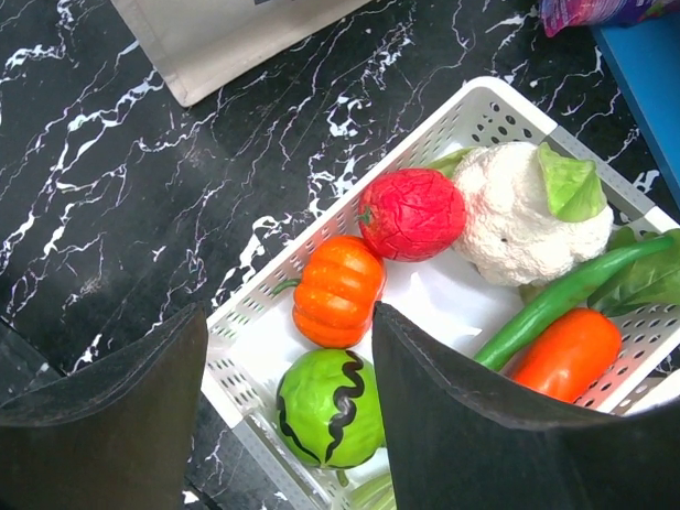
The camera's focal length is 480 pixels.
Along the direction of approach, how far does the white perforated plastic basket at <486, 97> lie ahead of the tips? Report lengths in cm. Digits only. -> 22.0
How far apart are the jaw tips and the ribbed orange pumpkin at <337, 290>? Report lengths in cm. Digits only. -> 17.3
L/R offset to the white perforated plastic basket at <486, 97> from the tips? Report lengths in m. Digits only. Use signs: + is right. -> +0.143
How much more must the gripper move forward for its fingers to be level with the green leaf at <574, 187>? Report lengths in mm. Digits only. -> 109
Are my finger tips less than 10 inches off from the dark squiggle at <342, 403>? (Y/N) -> Y
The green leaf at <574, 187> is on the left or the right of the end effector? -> right
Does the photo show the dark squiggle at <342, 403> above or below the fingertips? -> below
